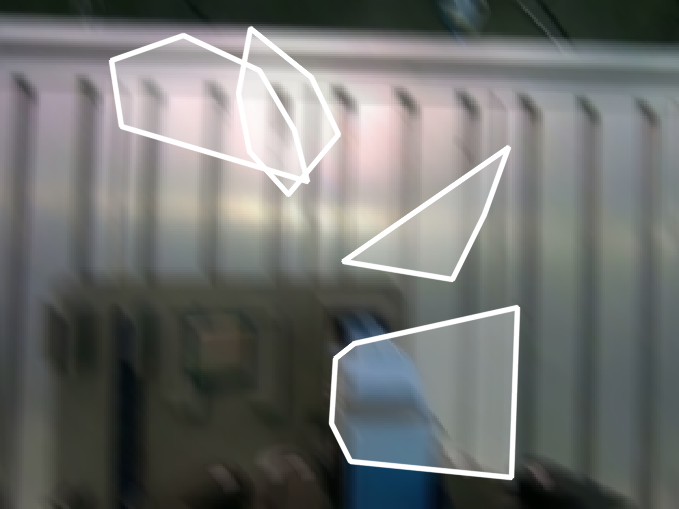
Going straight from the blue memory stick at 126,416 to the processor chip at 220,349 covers 2.5in.
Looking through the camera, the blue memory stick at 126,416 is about 9.7in away.
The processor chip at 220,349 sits 10.1in from the camera.
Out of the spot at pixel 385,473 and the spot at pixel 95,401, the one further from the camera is the spot at pixel 95,401.
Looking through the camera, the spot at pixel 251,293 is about 10.5in away.
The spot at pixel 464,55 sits 11.2in from the camera.
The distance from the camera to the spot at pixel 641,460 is 11.0in.
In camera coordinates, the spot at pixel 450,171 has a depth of 11.2in.
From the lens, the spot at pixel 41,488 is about 10.5in away.
